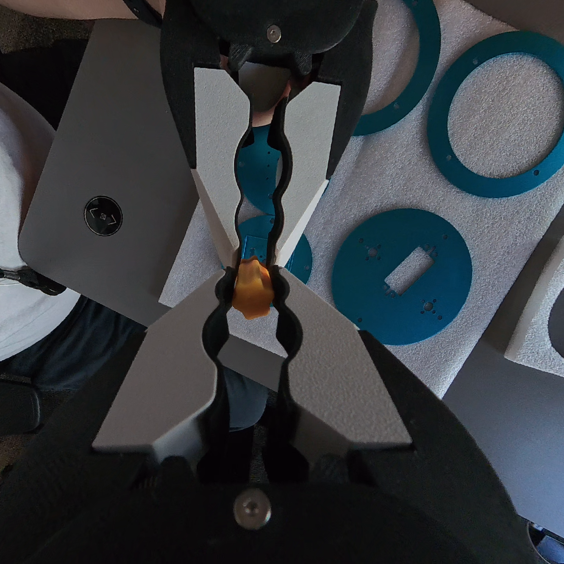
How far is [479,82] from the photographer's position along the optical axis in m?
0.262

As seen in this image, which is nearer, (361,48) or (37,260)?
(361,48)

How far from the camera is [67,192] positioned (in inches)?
10.23

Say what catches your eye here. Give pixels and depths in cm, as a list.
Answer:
- closed grey laptop (114, 153): 25.8 cm

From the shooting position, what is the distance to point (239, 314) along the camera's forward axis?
0.278m

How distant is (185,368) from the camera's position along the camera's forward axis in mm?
78

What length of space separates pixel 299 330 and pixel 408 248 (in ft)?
0.693

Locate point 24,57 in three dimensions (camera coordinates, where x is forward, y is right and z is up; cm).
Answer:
(40.2, -35.2, 30.4)

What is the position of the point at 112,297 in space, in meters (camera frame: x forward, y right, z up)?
(0.273, -0.160, -0.016)

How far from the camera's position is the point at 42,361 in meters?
0.388

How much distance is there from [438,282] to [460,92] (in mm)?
151

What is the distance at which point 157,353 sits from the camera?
83 millimetres

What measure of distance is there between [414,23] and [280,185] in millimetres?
199

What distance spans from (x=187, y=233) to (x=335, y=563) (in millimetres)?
255

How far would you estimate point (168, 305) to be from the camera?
27.2 centimetres

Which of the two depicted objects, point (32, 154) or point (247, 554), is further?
point (32, 154)

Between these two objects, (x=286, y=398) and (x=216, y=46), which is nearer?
(x=286, y=398)

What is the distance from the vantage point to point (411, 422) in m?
0.069
